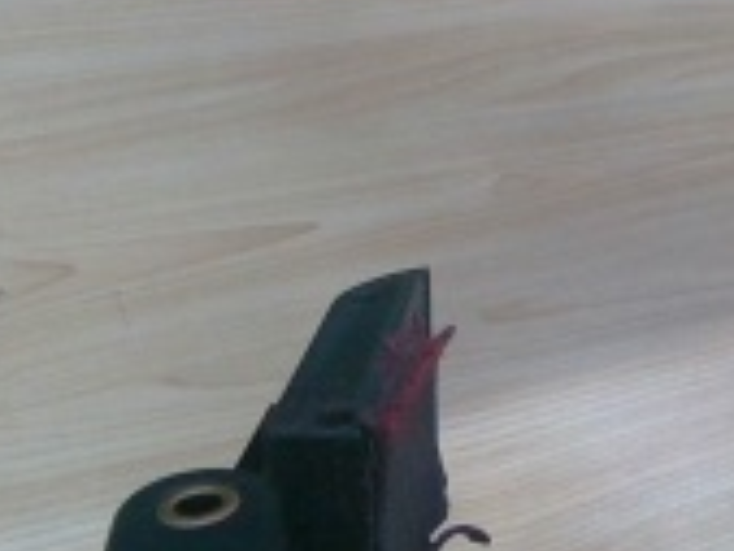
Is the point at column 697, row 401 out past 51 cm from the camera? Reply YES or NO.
NO
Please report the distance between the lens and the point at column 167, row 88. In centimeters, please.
36 cm
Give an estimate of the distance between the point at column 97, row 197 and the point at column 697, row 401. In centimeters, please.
19 cm
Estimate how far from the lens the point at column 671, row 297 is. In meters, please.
0.29 m
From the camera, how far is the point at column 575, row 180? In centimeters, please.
33 cm
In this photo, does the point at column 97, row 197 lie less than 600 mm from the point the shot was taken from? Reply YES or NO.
YES
